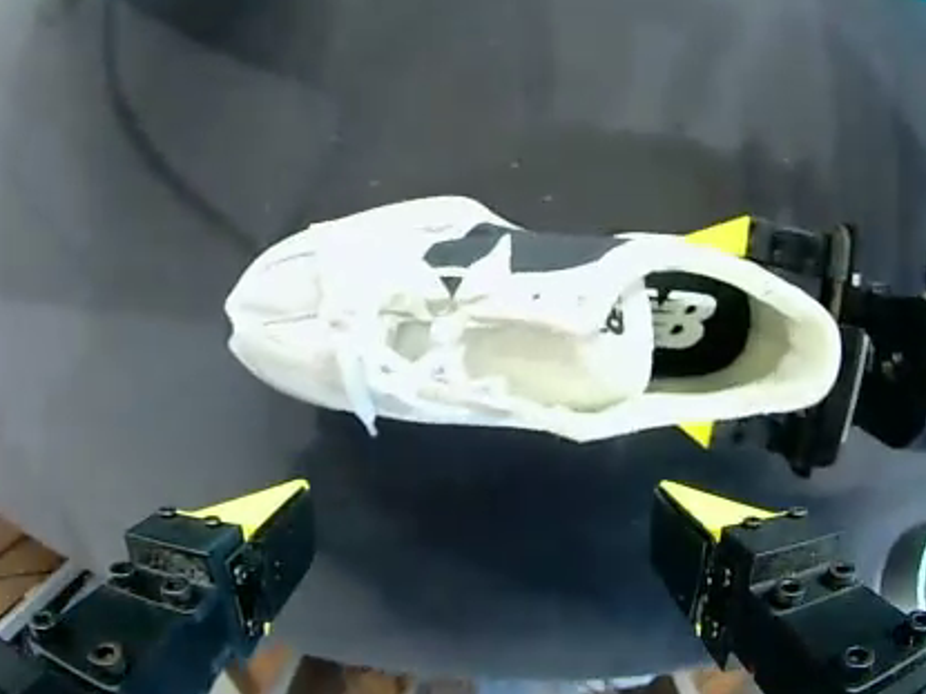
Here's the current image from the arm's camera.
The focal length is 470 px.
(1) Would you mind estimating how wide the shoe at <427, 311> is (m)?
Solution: 0.080 m wide.
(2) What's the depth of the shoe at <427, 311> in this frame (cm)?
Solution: Roughly 18.7 cm.
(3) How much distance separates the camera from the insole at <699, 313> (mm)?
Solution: It's roughly 221 mm from the lens.
